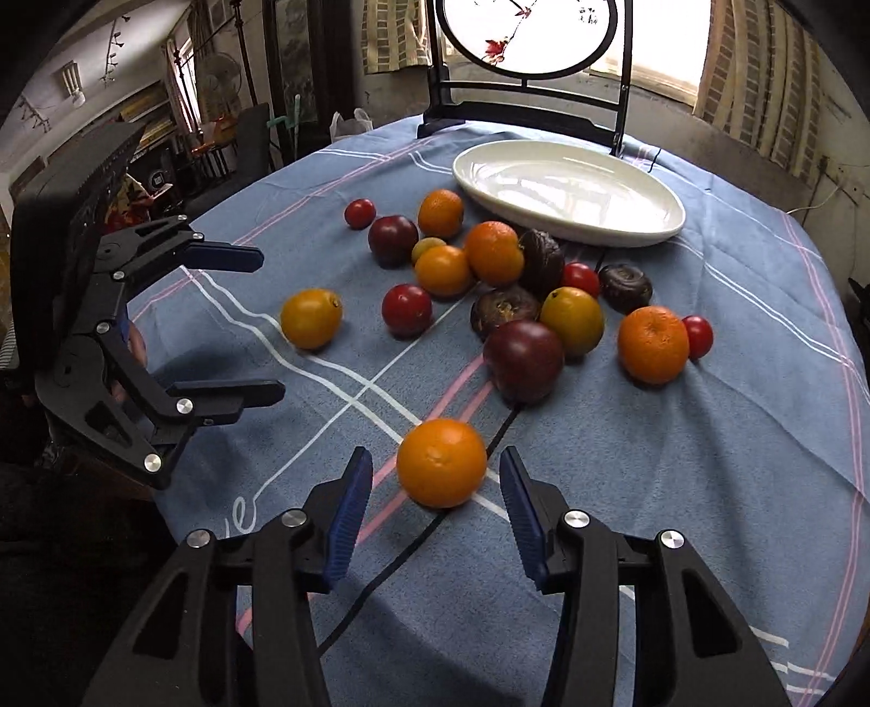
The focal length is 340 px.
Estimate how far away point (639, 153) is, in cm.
44.8
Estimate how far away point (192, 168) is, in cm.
260.5
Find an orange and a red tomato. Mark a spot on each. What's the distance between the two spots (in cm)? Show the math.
Orange: pixel (442, 455), depth ≈ 12.5 cm
Red tomato: pixel (406, 310), depth ≈ 18.7 cm
Offset in the image plane ≈ 6.9 cm
Depth offset = 18.7 − 12.5 = 6.2 cm
Distance = √(offset in the image plane² + depth offset²) = √(6.9² + 6.2²) = 9.3 cm
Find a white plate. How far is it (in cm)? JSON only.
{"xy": [581, 194], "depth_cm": 31.4}
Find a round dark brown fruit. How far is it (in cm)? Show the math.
Pixel: (523, 354)
Opposite edges: (510, 322), (543, 399)
Span in the image = √((543 − 510)² + (399 − 322)²) = 84 px
Physical span ≈ 4.1 cm
Distance = focal length × physical span / span in the image = 340 × 4.1 / 84 = 16.6 cm
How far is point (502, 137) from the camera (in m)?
0.462
